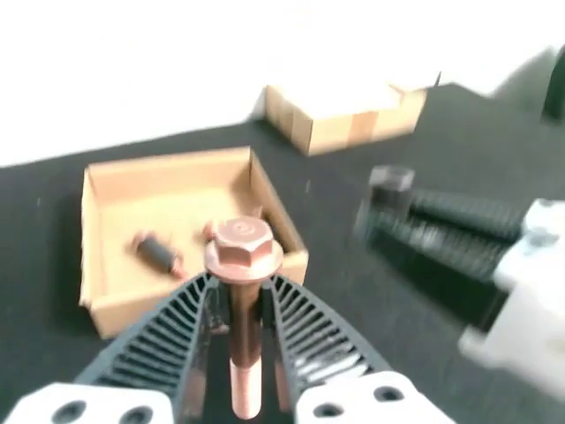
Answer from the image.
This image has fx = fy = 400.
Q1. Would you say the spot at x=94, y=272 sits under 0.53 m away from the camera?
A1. yep

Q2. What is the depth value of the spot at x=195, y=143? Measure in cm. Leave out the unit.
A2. 53

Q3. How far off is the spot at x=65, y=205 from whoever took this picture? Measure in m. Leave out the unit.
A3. 0.40

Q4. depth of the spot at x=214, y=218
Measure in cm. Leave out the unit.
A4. 40

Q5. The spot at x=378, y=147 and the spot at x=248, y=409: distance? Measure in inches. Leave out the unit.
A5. 18

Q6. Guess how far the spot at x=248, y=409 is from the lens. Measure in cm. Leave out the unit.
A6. 15

